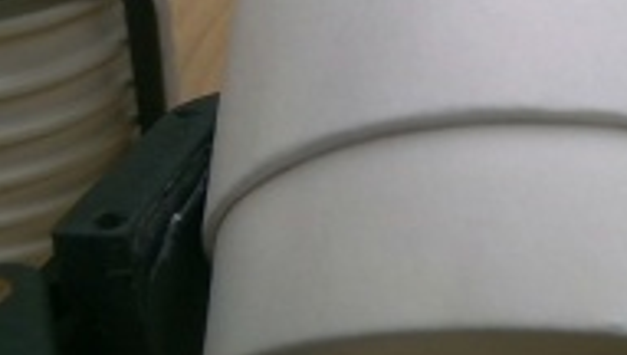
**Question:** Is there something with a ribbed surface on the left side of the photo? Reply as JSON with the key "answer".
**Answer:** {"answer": "yes"}

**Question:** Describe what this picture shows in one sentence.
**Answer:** A close-up of a smooth, pale, rounded object with a curved ridge around it, next to a dark gripper-like part, with a ribbed pale object at the left.

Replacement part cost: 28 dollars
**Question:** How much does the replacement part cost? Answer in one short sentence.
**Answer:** The replacement part costs 28 dollars.

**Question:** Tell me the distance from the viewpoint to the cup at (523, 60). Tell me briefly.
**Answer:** Somewhere near 0.054 m.

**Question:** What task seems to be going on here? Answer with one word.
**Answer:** Grasping

